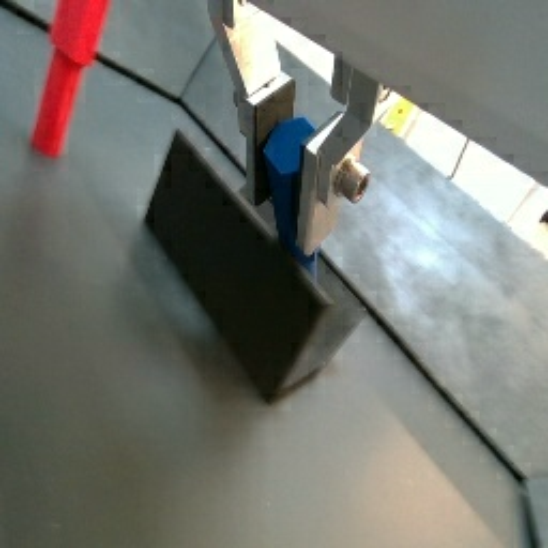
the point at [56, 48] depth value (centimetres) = 17.7
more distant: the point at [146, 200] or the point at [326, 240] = point at [326, 240]
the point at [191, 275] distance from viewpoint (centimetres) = 18.9
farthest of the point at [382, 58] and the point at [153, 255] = point at [153, 255]
